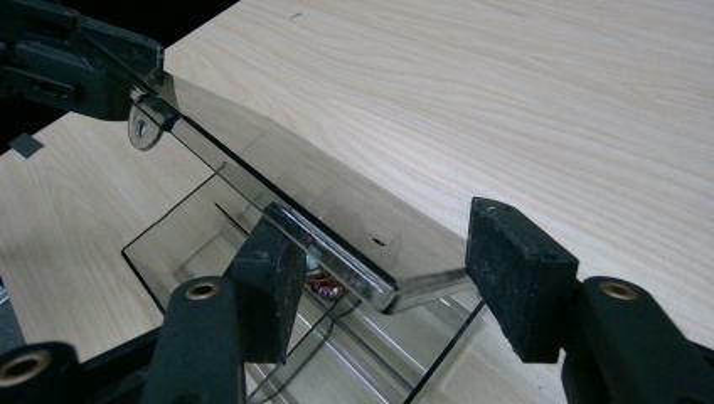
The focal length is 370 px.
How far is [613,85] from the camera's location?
281 mm

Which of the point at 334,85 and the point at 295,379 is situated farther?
the point at 334,85

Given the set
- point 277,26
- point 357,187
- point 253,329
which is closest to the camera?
point 253,329

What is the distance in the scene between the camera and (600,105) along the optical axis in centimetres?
27.3

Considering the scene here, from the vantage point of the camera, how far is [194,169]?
318 mm

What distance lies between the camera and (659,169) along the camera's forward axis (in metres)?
0.23

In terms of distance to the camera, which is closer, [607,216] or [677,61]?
[607,216]

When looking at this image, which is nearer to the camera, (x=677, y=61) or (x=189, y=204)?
(x=189, y=204)

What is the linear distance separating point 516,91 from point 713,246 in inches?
6.44

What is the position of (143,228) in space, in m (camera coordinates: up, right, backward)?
(-0.021, -0.169, -0.291)

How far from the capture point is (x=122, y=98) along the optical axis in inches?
6.38

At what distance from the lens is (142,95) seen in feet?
0.52

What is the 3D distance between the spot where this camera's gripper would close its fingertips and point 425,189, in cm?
15.4

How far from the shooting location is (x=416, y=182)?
26.4 cm

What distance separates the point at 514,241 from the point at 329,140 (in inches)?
9.52

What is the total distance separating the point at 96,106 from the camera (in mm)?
157

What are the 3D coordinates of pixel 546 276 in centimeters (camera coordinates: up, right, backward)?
(-1.5, 3.7, -7.0)

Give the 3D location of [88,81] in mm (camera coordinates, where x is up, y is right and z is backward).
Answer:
(49, -110, -150)

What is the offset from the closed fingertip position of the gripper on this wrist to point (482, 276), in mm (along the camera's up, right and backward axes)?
(-13, 23, 19)

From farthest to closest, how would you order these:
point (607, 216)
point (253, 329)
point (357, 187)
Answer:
point (357, 187), point (607, 216), point (253, 329)

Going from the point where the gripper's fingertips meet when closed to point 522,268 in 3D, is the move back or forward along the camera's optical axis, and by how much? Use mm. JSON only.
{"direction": "back", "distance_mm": 38}

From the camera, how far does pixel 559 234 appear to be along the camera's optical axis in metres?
0.22

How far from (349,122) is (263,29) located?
0.683 feet

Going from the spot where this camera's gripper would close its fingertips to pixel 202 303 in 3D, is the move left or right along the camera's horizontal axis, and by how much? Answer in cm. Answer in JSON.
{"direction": "left", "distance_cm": 3.5}

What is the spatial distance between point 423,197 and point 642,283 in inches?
5.21

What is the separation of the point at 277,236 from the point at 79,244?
0.971 ft
